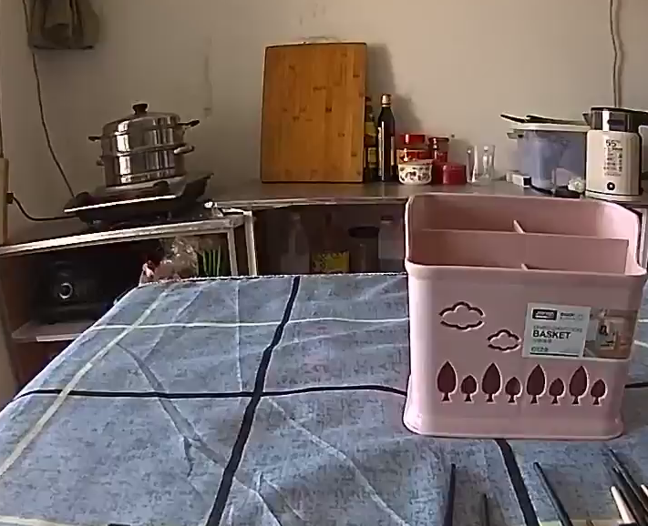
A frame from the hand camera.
distance camera the pink utensil basket located at (514, 343)
[m] Digits only. 0.32
distance camera the cutting board located at (313, 111)
[m] Digits only. 1.65
distance camera pixel (524, 309)
[m] Digits only. 0.31
distance camera pixel (266, 36)
[m] Digits only. 1.67
distance camera the steamer pot located at (146, 147)
[m] Digits only. 1.43
